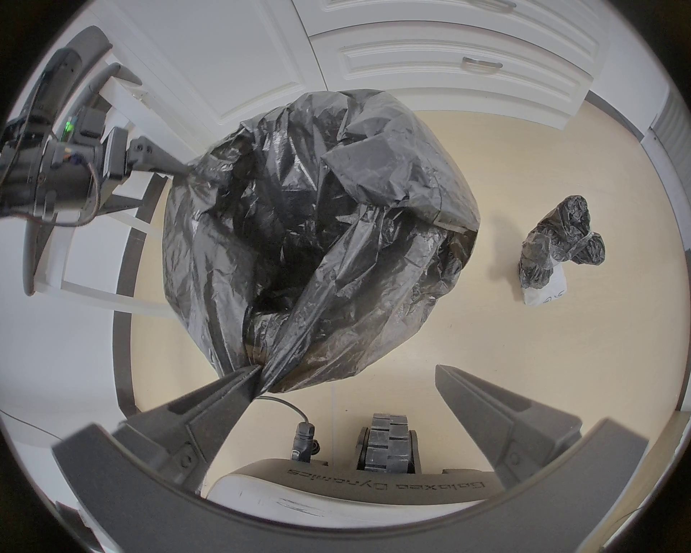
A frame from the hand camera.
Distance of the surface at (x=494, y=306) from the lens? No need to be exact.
about 27 cm
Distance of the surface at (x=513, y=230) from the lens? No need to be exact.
about 29 cm
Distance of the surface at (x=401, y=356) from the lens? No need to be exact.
about 30 cm
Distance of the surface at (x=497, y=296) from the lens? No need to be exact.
about 27 cm
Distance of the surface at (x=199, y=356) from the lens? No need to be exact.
about 40 cm
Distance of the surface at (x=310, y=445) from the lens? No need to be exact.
about 20 cm
